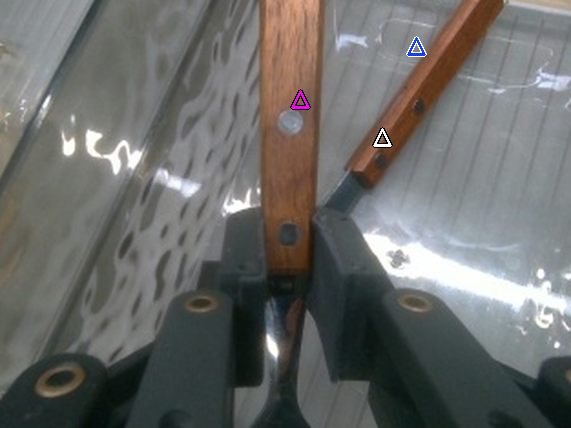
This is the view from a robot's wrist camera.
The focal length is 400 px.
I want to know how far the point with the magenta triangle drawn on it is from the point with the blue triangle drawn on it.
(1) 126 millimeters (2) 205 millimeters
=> 1
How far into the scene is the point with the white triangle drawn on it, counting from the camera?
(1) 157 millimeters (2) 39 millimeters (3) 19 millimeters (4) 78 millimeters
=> 1
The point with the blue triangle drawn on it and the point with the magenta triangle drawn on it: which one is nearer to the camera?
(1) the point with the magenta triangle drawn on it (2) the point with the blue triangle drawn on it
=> 1
